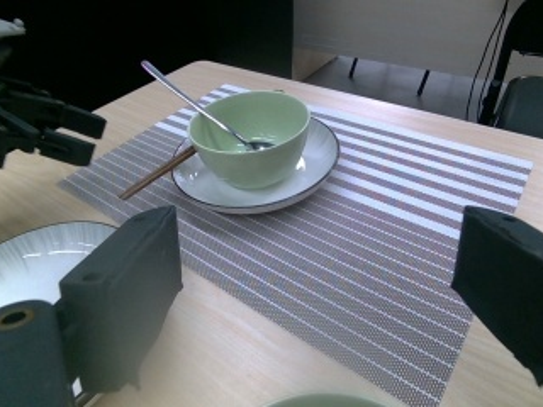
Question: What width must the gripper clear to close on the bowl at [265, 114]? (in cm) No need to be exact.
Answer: About 12 cm across.

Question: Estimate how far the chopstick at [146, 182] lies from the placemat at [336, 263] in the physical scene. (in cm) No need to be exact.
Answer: My estimate is 21 cm.

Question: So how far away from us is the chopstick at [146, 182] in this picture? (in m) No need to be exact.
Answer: 0.38 m or so.

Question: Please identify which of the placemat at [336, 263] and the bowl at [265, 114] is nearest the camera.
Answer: The placemat.

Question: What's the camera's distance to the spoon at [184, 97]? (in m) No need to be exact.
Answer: Looks like 0.39 m.

